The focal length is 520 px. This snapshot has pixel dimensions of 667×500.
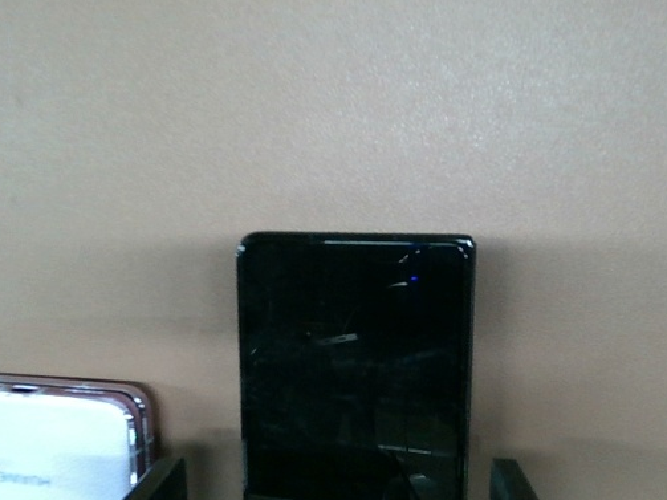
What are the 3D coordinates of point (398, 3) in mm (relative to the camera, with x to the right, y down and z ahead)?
(19, -71, 149)

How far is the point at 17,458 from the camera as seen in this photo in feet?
0.55

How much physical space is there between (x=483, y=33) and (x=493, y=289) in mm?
74

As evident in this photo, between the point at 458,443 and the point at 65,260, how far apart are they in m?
0.14

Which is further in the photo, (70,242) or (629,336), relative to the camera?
(70,242)

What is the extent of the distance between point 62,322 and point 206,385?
0.175ft

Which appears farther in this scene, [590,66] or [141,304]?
[141,304]

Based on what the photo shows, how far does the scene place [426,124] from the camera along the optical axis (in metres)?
0.15

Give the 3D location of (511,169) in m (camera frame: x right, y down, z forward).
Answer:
(0.052, -0.024, 0.149)

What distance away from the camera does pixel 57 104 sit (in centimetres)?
17.0

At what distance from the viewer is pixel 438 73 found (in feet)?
0.49

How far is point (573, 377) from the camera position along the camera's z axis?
0.15 m

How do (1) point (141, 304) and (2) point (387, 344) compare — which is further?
(1) point (141, 304)

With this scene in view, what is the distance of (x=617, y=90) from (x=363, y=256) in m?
0.09

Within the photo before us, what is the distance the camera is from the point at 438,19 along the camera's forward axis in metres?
0.15

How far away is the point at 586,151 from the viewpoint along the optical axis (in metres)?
0.14

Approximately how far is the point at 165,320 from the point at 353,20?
111 millimetres

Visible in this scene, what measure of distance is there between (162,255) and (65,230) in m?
0.03

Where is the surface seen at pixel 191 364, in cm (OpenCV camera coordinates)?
(-4.7, 3.8, 17.3)

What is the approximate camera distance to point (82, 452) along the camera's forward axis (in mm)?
163

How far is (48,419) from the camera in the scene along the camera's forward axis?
0.16 meters
